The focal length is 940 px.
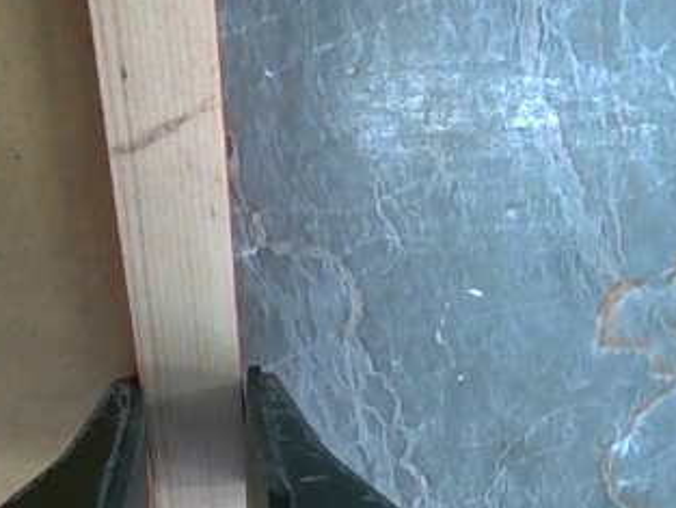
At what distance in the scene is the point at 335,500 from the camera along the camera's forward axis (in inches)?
3.63

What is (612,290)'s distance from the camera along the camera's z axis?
0.16m

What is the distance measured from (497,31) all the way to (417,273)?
0.04 meters

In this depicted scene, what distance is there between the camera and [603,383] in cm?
16.9

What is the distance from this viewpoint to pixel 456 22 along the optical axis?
0.14m

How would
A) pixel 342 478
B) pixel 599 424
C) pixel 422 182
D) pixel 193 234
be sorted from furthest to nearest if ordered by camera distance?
pixel 599 424 → pixel 422 182 → pixel 193 234 → pixel 342 478

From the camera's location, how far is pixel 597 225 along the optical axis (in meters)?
0.15

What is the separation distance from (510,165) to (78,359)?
7.4 centimetres

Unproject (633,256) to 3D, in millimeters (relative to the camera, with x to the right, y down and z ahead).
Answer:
(47, 0, 158)

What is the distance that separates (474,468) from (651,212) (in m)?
0.06

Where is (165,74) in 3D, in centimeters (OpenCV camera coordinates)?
(-2.2, -2.3, 11.7)

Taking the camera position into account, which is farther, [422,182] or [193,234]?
[422,182]

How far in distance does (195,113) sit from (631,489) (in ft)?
0.37

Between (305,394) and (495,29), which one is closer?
(495,29)

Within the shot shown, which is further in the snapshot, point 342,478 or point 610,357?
point 610,357

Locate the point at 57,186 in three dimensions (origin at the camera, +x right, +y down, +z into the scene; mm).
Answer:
(-41, -10, 132)

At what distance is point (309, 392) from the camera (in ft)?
0.54

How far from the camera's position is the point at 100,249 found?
137 millimetres

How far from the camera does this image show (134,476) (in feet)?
0.32

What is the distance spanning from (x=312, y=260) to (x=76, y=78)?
0.158 ft

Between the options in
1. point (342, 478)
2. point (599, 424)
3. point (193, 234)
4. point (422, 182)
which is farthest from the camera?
point (599, 424)

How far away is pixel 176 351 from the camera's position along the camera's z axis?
136 mm

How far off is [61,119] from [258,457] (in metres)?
0.06
